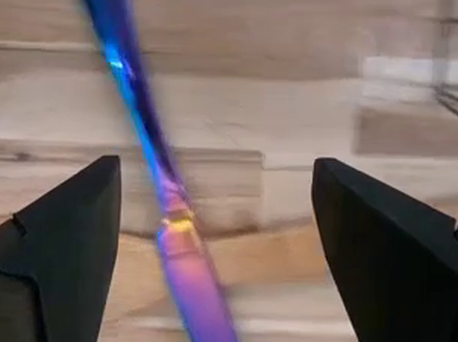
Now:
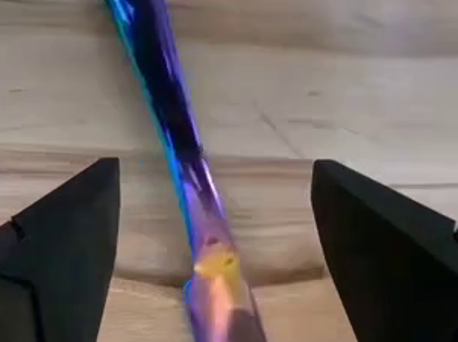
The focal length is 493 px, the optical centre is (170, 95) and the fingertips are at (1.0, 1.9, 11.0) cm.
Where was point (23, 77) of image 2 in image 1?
[54, 99]
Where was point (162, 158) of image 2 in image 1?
[141, 152]
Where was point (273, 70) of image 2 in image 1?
[212, 91]
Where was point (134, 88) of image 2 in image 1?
[123, 106]
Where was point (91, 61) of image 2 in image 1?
[95, 88]
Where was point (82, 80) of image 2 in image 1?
[90, 100]
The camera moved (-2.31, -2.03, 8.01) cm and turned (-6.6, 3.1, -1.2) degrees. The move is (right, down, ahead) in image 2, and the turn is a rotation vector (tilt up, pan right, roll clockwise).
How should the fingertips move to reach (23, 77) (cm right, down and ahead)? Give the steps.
Same point in image 1: (54, 99)
Lens distortion: small
Without the rotation = (54, 99) rotated by (6.6, -3.1, 1.2) degrees = (25, 39)
Parallax in y = 39 − 77 = -38 px
Pixels from centre = 39 − 95 = -56 px
Depth = (focal length × move down − pixels from centre × move ahead) ÷ parallax = (493 × (-2.03) − (-56) × 8.01) ÷ (-38) = (-1000.79 − (-448.56)) ÷ (-38) = -552.23 ÷ (-38) = 14.5 cm
Right of the camera = (x − centre x) × depth ÷ focal length = (23 − 170) × 14.5 ÷ 493 = -4.3 cm
Down from the camera = (y − centre y) × depth ÷ focal length = (77 − 95) × 14.5 ÷ 493 = -0.5 cm
From the fingertips = (right, down, depth) − fingertips = (-4.3, -0.5, 14.5) − (1.0, 1.9, 11.0) = (-5.3, -2.4, 3.5) cm
Would closing now pinch that exact spot? no
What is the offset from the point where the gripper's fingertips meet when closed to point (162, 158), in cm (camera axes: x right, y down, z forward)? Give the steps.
Same point in image 1: (141, 152)
Lens distortion: small
Without the rotation = (141, 152) rotated by (6.6, -3.1, 1.2) degrees = (114, 94)
Parallax in y = 94 − 158 = -64 px
Pixels from centre = 94 − 95 = -1 px
Depth = (focal length × move down − pixels from centre × move ahead) ÷ parallax = (493 × (-2.03) − (-1) × 8.01) ÷ (-64) = (-1000.79 − (-8.01)) ÷ (-64) = -992.78 ÷ (-64) = 15.5 cm
Right of the camera = (x − centre x) × depth ÷ focal length = (162 − 170) × 15.5 ÷ 493 = -0.3 cm
Down from the camera = (y − centre y) × depth ÷ focal length = (158 − 95) × 15.5 ÷ 493 = 2.0 cm
From the fingertips = (right, down, depth) − fingertips = (-0.3, 2.0, 15.5) − (1.0, 1.9, 11.0) = (-1.3, 0.1, 4.5) cm
Would closing now pinch that exact spot? no
